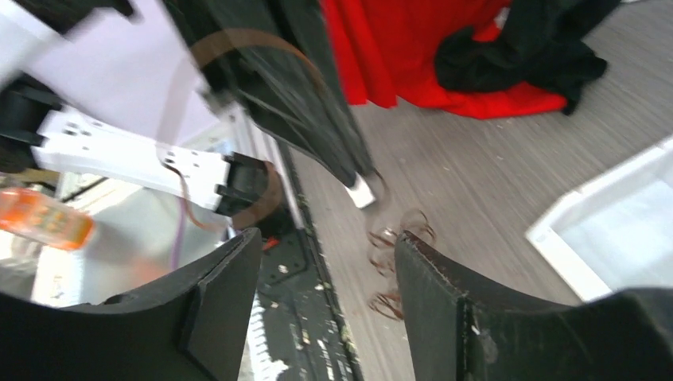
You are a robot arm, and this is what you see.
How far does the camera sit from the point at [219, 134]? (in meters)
0.735 m
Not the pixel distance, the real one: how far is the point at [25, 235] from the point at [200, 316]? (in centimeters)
76.6 cm
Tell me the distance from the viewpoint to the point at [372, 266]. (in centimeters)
47.4 cm
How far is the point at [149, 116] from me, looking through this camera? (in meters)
0.692 m
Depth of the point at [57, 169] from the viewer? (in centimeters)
37.8 cm
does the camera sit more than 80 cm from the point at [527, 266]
No
